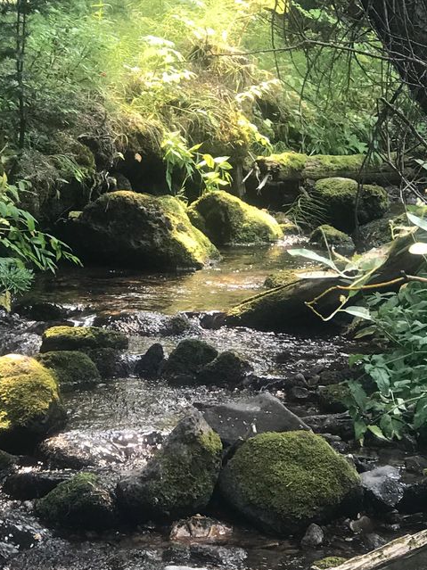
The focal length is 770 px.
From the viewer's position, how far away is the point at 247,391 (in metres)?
6.22

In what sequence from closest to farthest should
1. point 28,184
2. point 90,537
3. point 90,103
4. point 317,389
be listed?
point 90,537 < point 317,389 < point 28,184 < point 90,103

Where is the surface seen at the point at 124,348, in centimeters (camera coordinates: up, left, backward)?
(-56, 80, -692)

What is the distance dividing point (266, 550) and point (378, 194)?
339 inches

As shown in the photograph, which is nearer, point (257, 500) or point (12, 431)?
point (257, 500)

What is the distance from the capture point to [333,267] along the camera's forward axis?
2067mm

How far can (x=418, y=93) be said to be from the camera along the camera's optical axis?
578 cm

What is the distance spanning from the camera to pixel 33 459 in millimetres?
5047

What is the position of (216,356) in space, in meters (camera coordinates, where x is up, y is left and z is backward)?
(-0.61, -0.02, -6.67)

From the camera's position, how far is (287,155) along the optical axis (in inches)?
516

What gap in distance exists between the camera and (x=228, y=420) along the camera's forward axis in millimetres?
5084

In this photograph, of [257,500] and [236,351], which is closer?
[257,500]

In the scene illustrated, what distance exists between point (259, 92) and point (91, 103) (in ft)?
12.8

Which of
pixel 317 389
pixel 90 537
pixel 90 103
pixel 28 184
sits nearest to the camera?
pixel 90 537

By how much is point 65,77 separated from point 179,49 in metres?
3.72

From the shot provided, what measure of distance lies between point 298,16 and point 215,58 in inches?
211

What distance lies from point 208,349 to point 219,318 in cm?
122

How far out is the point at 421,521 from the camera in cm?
430

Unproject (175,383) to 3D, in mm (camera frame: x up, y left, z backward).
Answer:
(-808, 316, -6402)

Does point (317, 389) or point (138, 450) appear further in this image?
point (317, 389)

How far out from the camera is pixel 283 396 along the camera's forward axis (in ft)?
20.1

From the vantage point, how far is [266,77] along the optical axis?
13261 millimetres

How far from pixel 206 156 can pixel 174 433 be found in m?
7.40
